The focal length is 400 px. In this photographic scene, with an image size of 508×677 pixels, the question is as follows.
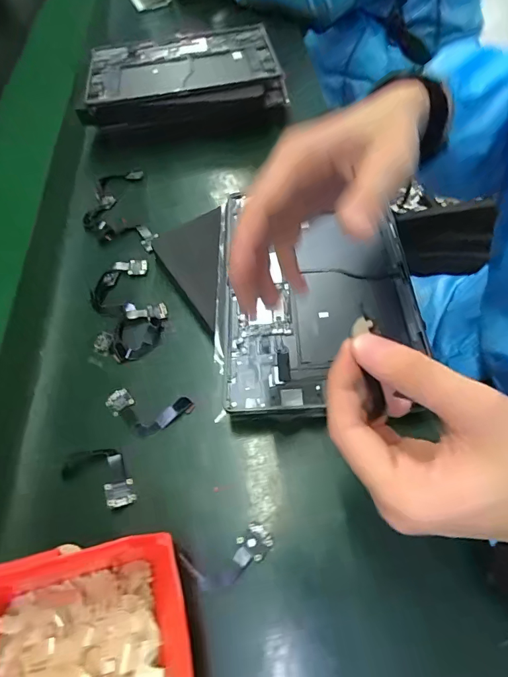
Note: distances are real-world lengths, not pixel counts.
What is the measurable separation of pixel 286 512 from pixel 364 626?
8.4 cm

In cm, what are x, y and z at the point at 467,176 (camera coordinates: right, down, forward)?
(17.1, -13.0, 32.2)

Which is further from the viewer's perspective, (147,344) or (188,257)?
(188,257)

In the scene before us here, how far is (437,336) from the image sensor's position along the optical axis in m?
0.501

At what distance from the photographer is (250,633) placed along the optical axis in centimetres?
26.0

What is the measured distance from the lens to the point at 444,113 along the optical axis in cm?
27.4

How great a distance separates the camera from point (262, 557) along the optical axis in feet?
0.912

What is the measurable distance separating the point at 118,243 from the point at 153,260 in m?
0.055

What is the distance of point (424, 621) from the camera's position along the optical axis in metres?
0.262

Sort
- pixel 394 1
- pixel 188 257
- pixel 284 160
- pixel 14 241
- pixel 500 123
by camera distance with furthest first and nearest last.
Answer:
pixel 14 241 → pixel 394 1 → pixel 188 257 → pixel 500 123 → pixel 284 160

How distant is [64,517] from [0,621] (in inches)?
2.70

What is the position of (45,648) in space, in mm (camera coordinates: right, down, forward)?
(-131, 194, 251)

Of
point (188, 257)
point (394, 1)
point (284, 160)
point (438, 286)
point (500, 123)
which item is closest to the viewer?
point (284, 160)

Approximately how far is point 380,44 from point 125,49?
19.29 inches

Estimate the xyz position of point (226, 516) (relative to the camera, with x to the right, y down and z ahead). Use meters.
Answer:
(-0.020, 0.131, 0.296)

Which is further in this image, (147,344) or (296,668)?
(147,344)

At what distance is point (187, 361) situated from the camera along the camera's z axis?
369 mm

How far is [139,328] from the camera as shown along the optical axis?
0.388 meters

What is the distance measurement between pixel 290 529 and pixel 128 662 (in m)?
0.126

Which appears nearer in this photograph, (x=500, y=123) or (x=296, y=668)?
(x=296, y=668)

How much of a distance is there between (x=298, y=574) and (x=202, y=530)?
74 mm

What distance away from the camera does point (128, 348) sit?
0.375 metres

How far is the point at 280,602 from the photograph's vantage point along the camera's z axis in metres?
0.266
